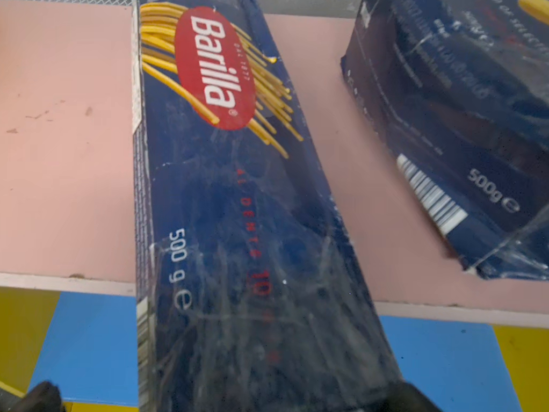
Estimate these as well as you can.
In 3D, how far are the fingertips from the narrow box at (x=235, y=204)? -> around 2.0 in
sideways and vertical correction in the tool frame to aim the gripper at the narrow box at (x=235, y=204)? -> 0.1 in right / 1.3 in up
